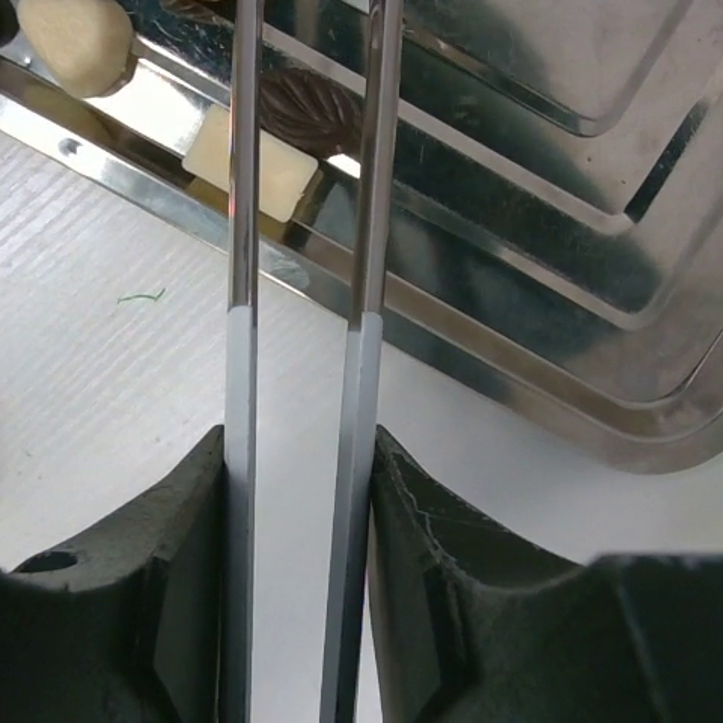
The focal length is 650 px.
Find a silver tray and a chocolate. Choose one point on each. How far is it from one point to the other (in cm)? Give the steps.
Silver tray: at (674, 154), depth ≈ 20.0 cm
Chocolate: at (311, 113), depth ≈ 19.0 cm
Difference across the image ≈ 11.2 cm
Depth difference = 20.0 − 19.0 = 1.0 cm
Total distance = √(difference across the image² + depth difference²) = √(11.2² + 1.0²) = 11.2 cm
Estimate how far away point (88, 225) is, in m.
0.216
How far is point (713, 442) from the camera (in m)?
0.206
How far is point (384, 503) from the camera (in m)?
0.103
